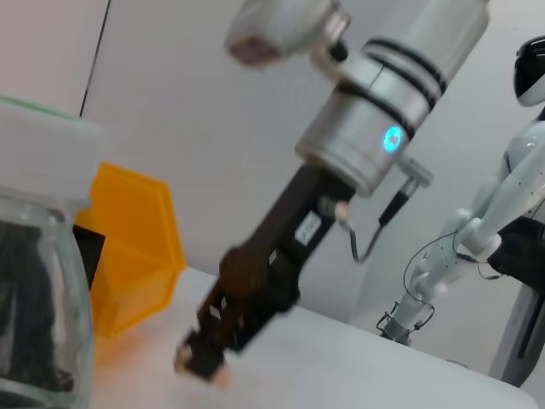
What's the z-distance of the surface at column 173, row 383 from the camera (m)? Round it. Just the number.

0.46

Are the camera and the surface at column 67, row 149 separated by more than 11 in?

nope

